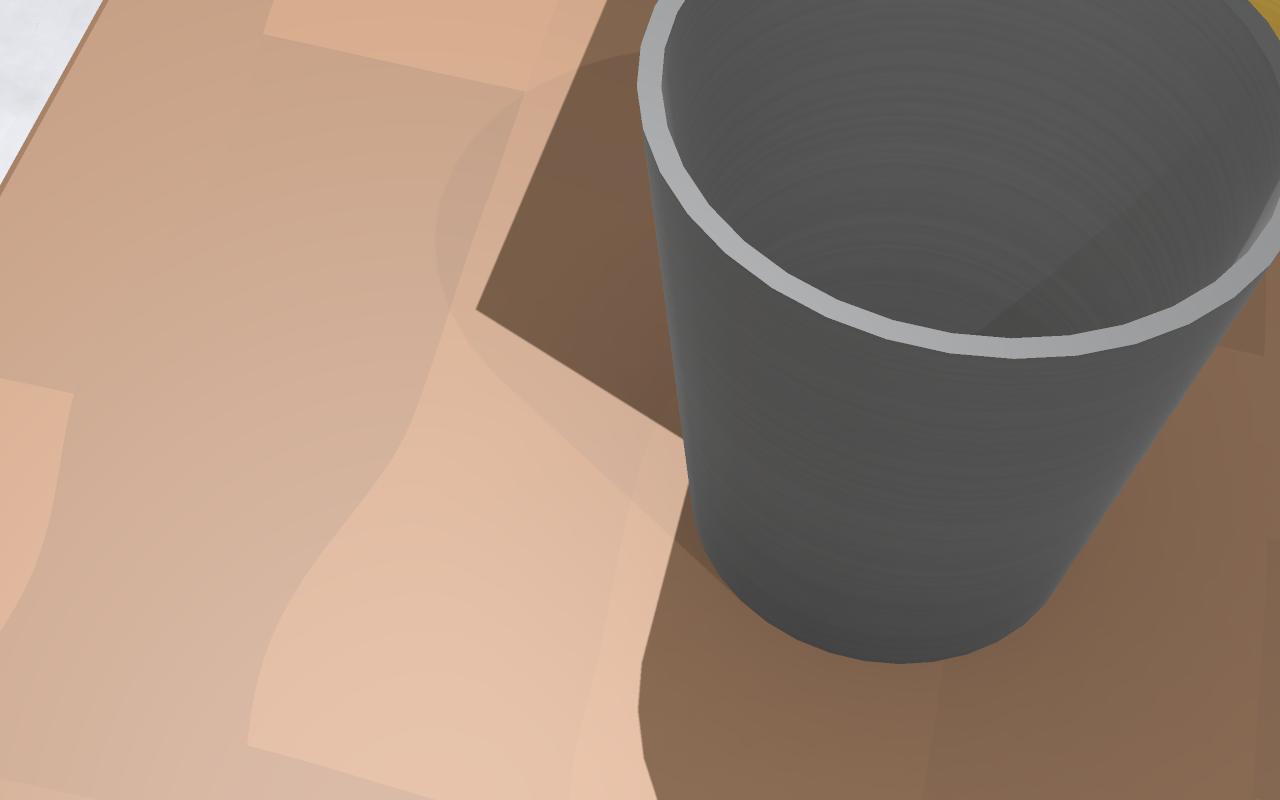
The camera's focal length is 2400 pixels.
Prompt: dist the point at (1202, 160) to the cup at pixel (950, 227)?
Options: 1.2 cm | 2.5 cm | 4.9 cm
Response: 4.9 cm

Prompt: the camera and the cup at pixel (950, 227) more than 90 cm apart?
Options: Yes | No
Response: No

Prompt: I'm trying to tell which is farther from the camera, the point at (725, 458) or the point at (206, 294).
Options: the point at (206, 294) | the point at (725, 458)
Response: the point at (206, 294)

